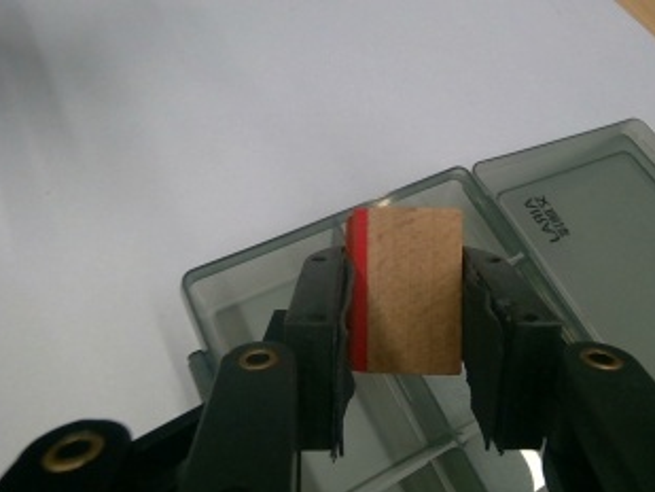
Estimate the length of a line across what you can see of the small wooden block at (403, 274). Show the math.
Real size ≈ 3.3 cm
Edge pixels: (403, 206), (403, 374)
Size in the image = 374 - 206 = 168 px
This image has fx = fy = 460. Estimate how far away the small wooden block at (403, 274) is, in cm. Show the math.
Depth = focal length × real size / size in the image = 460 × 3.3 / 168 = 9.0 cm
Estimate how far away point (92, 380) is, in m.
0.192
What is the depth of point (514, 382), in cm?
7.2
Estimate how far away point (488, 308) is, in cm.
7.8
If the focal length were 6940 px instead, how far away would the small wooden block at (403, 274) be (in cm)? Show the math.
Depth = focal length × real size / size in the image = 6940 × 3.3 / 168 = 136.3 cm
